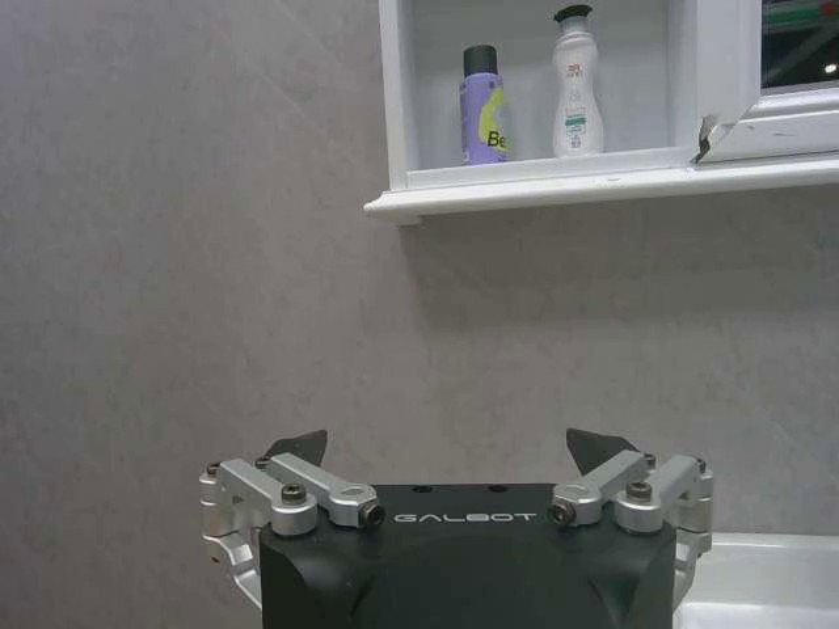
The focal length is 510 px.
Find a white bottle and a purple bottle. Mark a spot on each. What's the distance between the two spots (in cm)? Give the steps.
White bottle: at (578, 127), depth ≈ 47.9 cm
Purple bottle: at (481, 88), depth ≈ 48.7 cm
Gap across the image ≈ 10.0 cm
Depth gap = 48.7 - 47.9 = 0.8 cm
Distance = √(gap across the image² + depth gap²) = √(10.0² + 0.8²) = 10.0 cm
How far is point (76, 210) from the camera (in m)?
0.649
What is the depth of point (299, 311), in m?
0.615
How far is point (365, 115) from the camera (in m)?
0.575
